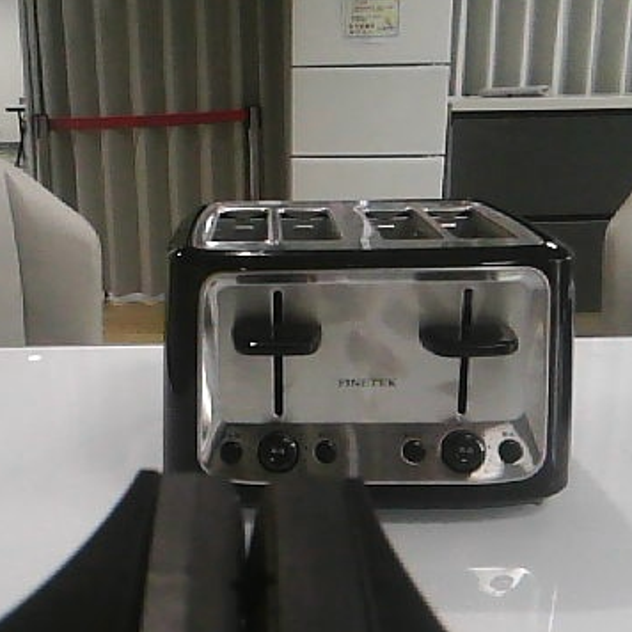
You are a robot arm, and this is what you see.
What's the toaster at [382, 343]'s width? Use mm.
Around 249 millimetres.

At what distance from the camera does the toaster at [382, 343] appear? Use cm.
Around 53.7 centimetres.

